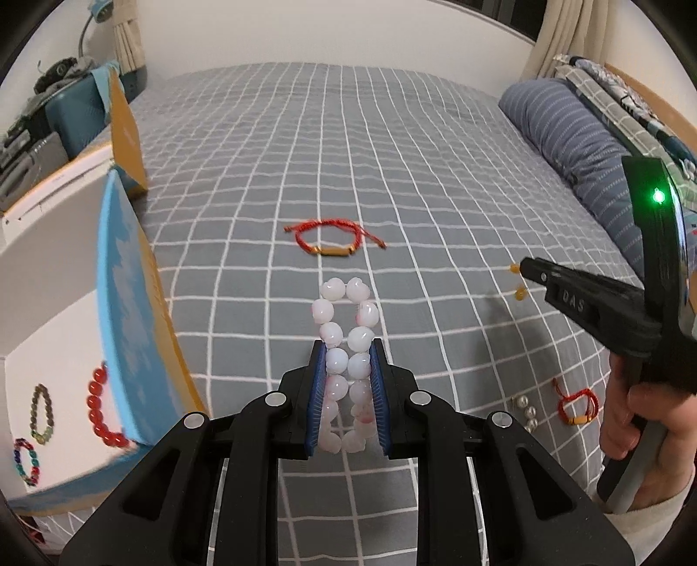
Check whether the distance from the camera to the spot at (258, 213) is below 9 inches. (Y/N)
N.
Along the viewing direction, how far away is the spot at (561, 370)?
8.4 inches.
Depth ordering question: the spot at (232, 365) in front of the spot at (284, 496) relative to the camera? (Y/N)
N.
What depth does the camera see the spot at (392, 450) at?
2.4 inches.
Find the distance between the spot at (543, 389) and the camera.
7.9 inches.
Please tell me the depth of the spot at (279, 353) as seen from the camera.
8.0 inches.
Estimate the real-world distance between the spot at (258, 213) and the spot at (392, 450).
11.6 inches.
